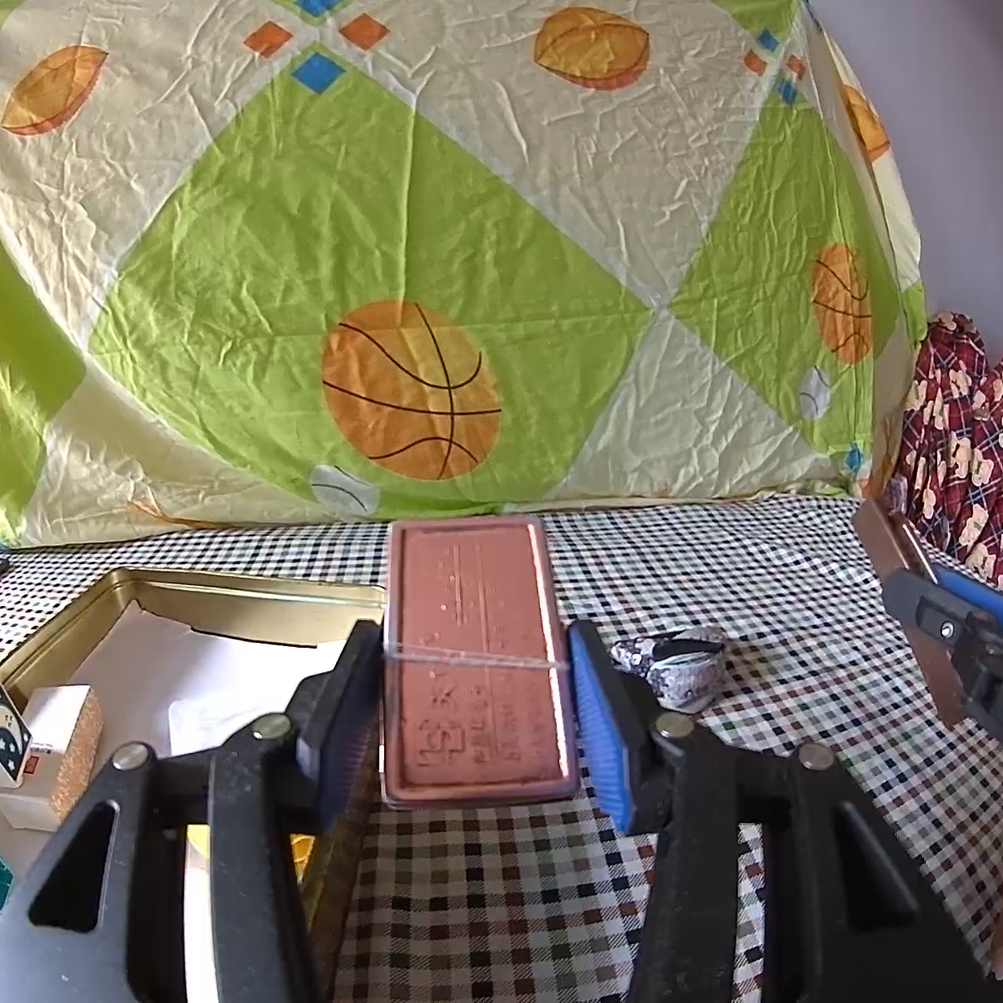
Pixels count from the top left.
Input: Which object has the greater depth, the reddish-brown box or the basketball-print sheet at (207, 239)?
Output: The farther one is the basketball-print sheet.
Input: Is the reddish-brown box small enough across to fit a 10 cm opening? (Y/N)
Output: Y
